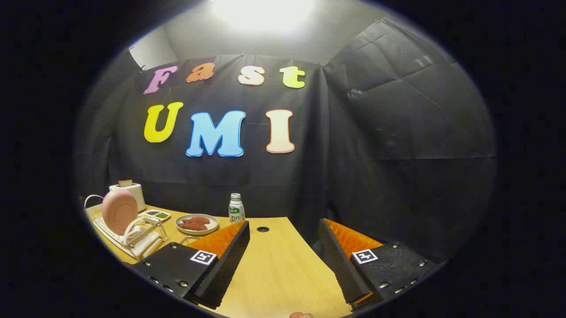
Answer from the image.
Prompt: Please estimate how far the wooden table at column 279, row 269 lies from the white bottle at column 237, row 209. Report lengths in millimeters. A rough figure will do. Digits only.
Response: 292

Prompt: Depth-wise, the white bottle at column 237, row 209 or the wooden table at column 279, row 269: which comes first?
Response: wooden table

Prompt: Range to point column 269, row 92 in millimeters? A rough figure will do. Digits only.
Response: 820

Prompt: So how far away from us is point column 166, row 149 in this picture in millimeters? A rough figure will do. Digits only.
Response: 623

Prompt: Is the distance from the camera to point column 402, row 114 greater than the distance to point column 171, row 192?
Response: No.

